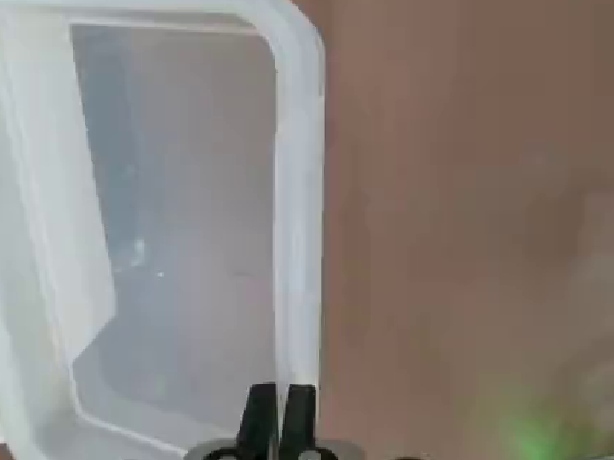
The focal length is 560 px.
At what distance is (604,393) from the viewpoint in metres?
0.55

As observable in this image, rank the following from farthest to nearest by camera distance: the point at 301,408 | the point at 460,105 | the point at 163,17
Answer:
the point at 460,105
the point at 163,17
the point at 301,408

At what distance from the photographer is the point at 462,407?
521 millimetres

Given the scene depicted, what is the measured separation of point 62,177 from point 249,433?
0.538 feet

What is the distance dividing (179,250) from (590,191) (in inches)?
13.12

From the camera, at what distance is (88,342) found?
0.27 metres

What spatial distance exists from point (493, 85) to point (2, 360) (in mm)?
346

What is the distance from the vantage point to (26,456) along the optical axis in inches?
9.40

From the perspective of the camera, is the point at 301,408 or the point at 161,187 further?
the point at 161,187

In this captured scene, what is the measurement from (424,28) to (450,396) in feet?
1.07

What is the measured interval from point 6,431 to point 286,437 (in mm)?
177

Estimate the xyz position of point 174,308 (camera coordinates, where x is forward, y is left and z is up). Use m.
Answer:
(0.303, 0.071, -0.042)

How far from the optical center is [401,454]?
0.53 meters

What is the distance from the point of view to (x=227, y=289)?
0.31m

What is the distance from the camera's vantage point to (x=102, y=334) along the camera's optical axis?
0.929 ft

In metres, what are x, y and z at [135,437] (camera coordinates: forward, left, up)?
(0.263, 0.080, -0.097)

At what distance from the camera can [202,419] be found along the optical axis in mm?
279

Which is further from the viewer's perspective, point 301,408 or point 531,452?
point 531,452

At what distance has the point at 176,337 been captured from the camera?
29.6 cm

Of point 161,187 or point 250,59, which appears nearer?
point 250,59

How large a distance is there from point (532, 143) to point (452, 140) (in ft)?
0.22

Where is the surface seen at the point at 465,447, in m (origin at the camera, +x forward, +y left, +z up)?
(0.544, -0.154, -0.212)

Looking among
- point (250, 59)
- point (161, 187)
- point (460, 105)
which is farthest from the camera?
point (460, 105)
